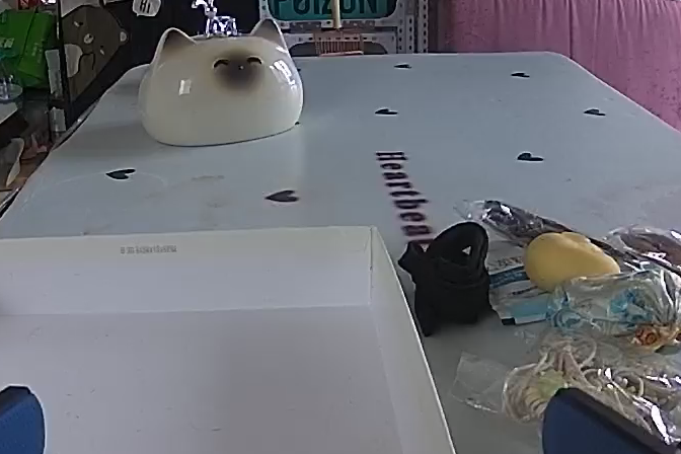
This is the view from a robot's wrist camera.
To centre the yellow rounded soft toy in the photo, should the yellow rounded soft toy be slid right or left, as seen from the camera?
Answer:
Left
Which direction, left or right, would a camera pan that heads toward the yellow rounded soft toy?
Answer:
Right
